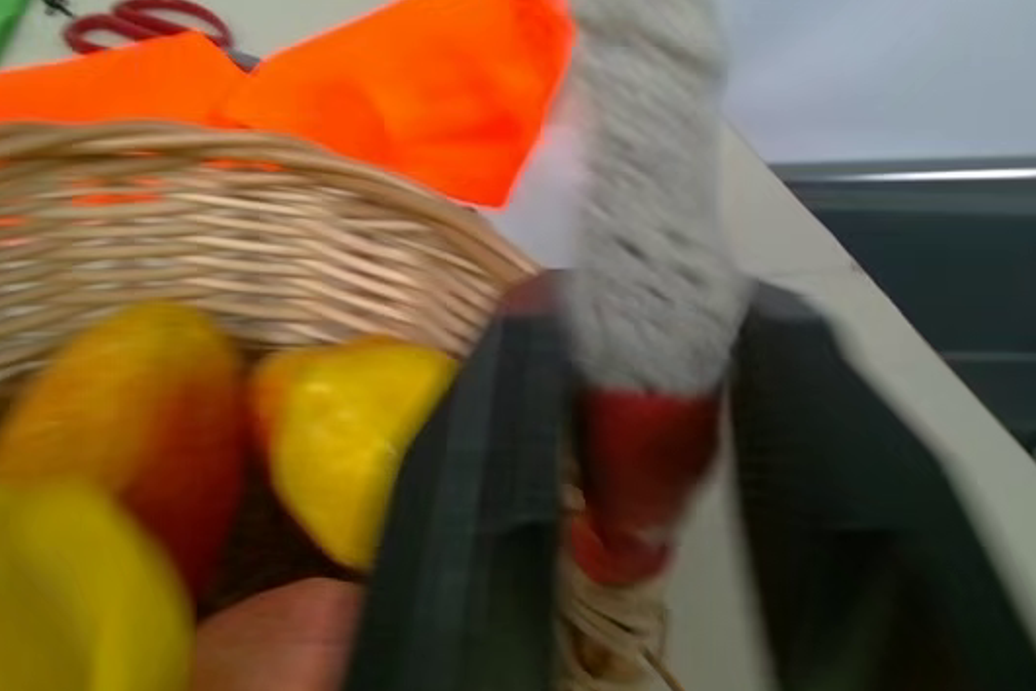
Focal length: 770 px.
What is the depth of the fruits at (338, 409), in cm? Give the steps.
Physical size ~ 4.4 cm
Opposite edges: (291, 517), (369, 340)
Size in the image = sqrt((369 - 291)**2 + (517 - 340)**2) = 193 px
Distance from the camera = focal length * physical size / size in the image = 770 * 4.4 / 193 = 17.6 cm
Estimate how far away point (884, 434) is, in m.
0.066
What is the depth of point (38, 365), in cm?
20.2
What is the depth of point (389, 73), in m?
0.405
